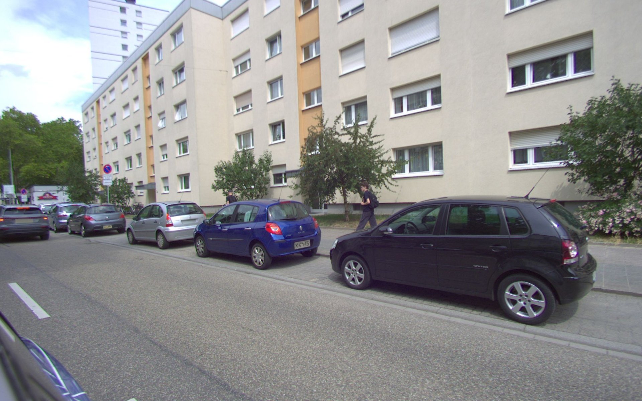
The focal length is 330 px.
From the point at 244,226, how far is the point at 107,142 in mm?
42519

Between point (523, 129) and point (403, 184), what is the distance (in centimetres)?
511

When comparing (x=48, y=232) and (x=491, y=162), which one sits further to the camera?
(x=48, y=232)

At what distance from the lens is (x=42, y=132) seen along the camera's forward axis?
214ft

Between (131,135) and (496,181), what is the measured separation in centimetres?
3492

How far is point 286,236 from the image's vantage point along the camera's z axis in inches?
280

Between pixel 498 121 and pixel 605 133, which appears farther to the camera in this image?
pixel 498 121

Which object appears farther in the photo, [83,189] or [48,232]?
[83,189]

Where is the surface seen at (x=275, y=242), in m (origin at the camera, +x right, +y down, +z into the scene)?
(-0.84, 0.87, 6.95)

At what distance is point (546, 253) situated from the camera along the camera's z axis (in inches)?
149

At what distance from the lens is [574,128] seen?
9234 mm

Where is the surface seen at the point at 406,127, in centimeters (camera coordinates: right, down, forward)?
(408, -316, 1509)

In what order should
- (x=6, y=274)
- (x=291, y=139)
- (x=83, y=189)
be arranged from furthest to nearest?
(x=83, y=189) → (x=291, y=139) → (x=6, y=274)

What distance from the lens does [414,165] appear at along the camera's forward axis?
15.5 meters

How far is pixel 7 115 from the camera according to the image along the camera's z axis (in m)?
59.4

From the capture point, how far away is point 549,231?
149 inches

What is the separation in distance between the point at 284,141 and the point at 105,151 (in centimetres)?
3283

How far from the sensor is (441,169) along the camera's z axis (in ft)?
46.7

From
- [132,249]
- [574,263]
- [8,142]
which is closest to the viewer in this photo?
[574,263]

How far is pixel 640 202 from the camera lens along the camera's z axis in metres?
7.74

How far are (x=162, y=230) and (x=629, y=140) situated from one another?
518 inches

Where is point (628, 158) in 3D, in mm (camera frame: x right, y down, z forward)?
(7738, -988, 8262)

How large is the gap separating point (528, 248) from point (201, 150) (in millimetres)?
23820
